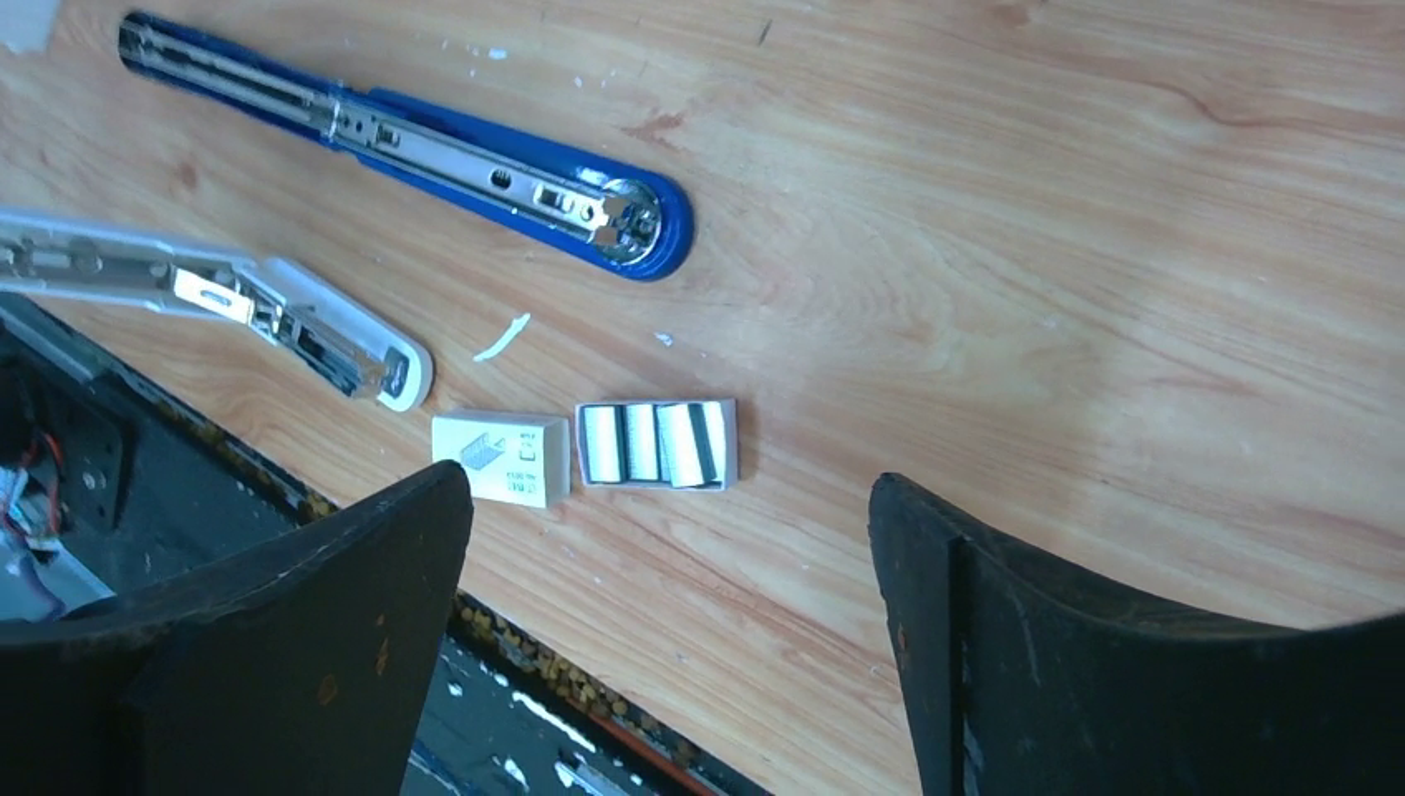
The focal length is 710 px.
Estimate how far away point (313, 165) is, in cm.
31.0
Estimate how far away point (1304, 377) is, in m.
0.175
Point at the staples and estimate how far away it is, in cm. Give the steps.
Location: (671, 478)
Endpoints: (656, 400), (656, 488)
Apparent size = 488 − 400 = 88 px
Actual size ≈ 3.1 cm
Depth = focal length × actual size / apparent size = 710 × 3.1 / 88 = 25.0 cm
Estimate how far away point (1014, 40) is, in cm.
19.2
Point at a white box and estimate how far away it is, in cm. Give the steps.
Location: (501, 460)
Endpoints: (497, 502), (503, 414)
Apparent size = √((503 − 497)² + (502 − 414)²) = 88 px
Actual size ≈ 3.3 cm
Depth = focal length × actual size / apparent size = 710 × 3.3 / 88 = 26.6 cm
